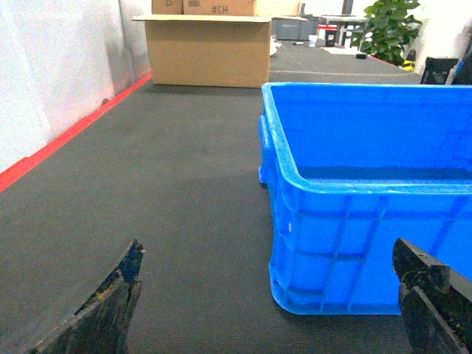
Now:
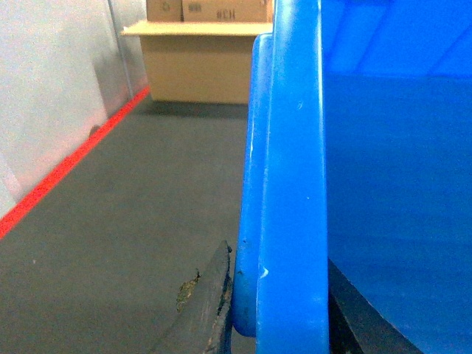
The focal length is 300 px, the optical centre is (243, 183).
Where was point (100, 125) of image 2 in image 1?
[109, 99]
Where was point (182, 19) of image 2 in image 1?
[182, 12]
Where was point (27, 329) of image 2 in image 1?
[84, 201]
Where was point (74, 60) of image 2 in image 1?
[92, 39]
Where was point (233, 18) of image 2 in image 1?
[226, 12]
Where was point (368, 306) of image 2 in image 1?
on the gripper
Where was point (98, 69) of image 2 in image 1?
[109, 53]
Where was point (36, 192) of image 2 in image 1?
[65, 136]
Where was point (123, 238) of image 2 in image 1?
[147, 157]
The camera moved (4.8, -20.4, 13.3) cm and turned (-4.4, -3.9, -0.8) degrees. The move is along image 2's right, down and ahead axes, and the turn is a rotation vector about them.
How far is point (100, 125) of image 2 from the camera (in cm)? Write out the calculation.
Match in image 1: (109, 99)
Lens distortion: small
Without the rotation = (109, 99) rotated by (4.4, 3.9, 0.8) degrees = (131, 75)
Disparity in y = 75 - 125 = -50 px
Pixels from centre = 75 - 183 = -108 px
Depth = (focal length * move down - pixels from centre * move ahead) / disparity = (300 * (-20.4) - (-108) * 13.3) / (-50) = (-6120 - (-1436.4)) / (-50) = -4683.6 / (-50) = 93.7 cm
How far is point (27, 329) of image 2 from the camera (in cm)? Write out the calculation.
Match in image 1: (84, 201)
Lens distortion: small
Without the rotation = (84, 201) rotated by (4.4, 3.9, 0.8) degrees = (109, 176)
Disparity in y = 176 - 329 = -153 px
Pixels from centre = 176 - 183 = -7 px
Depth = (focal length * move down - pixels from centre * move ahead) / disparity = (300 * (-20.4) - (-7) * 13.3) / (-153) = (-6120 - (-93.1)) / (-153) = -6026.9 / (-153) = 39.4 cm
